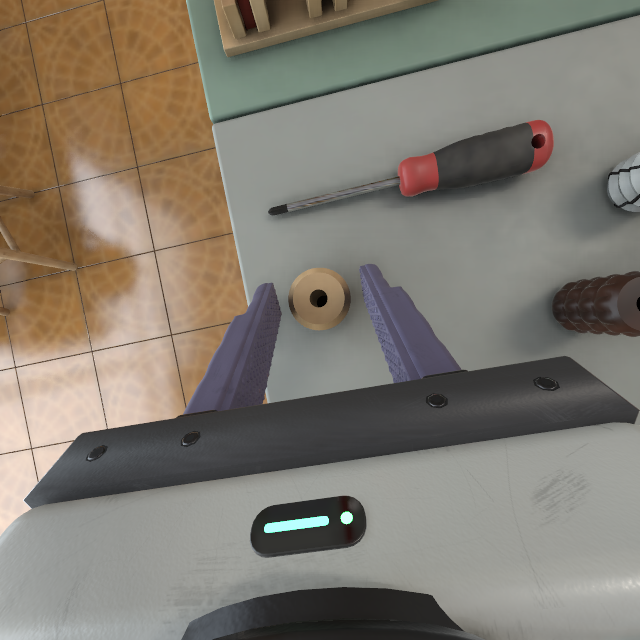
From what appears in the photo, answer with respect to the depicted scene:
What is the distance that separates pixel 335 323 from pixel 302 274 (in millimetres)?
37

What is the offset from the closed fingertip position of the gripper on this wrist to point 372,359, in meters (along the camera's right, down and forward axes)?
(0.042, 0.051, 0.039)

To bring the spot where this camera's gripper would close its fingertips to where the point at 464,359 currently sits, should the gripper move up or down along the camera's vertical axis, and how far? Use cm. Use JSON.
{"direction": "down", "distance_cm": 5.0}

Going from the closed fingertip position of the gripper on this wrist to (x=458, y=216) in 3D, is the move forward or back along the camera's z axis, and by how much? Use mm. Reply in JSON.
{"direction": "forward", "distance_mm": 33}

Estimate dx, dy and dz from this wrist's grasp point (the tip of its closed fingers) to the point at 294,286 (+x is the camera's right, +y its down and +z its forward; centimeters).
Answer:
(-1.5, -0.2, -1.2)

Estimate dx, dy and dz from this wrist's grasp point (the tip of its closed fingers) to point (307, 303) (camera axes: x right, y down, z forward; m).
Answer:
(-0.007, 0.009, -0.015)

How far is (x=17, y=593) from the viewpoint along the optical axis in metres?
0.05

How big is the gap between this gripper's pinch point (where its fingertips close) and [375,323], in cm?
6.1

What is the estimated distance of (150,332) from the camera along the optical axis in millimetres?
1092

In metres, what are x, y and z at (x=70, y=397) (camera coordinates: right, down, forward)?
(-0.894, 0.278, 1.116)

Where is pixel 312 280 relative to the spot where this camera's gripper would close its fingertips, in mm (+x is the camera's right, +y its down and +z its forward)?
(-4, -5, -15)

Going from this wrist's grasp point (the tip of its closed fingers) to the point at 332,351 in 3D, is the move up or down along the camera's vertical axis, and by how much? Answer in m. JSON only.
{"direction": "down", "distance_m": 0.045}

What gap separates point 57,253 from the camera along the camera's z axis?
3.653 ft

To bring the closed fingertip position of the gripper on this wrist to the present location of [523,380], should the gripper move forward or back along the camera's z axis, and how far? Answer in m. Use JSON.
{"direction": "back", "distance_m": 0.136}

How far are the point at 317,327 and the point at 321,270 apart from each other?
36mm

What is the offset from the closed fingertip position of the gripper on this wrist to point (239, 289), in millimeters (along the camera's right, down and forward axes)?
(-276, -85, 861)

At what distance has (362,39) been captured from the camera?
0.24 metres

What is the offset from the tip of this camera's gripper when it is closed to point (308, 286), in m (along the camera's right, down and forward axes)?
(-0.007, -0.001, -0.015)

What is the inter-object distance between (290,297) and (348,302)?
37mm

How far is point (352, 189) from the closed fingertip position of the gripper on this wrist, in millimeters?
86
